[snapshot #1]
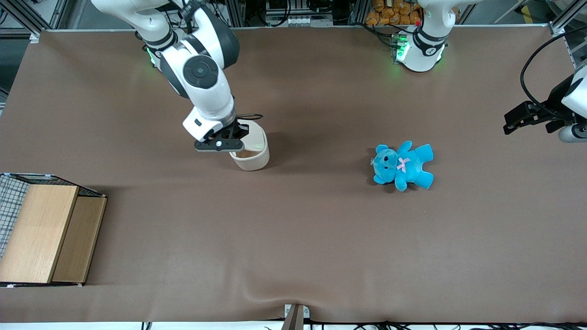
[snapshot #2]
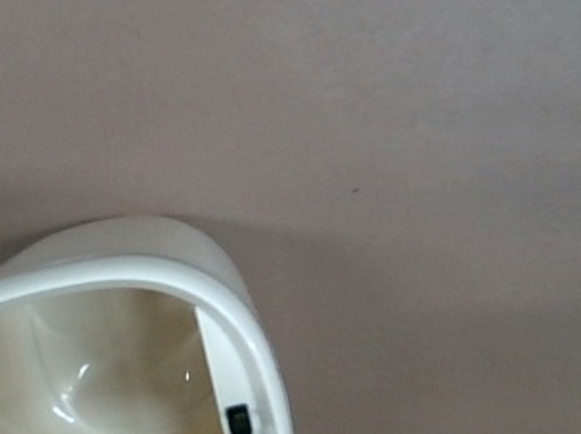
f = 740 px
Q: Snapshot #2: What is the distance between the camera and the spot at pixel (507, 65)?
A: About 0.364 meters.
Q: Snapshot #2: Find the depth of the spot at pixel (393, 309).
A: Estimated at 0.382 meters.
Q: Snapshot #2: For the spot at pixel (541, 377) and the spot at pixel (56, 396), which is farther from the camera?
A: It would be the spot at pixel (541, 377).
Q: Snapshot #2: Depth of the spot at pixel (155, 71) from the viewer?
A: About 0.346 meters.
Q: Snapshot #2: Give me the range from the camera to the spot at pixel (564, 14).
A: Roughly 0.362 meters.
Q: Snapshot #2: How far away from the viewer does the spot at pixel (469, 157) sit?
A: It's about 0.371 meters away.
